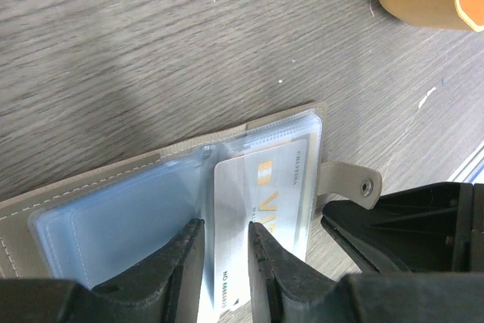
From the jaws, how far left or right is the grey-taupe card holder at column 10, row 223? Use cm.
Estimate: 6.5 cm to the left.
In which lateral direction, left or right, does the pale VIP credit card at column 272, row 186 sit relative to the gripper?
Hmm, right.
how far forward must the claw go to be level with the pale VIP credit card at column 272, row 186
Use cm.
It's 2.7 cm.
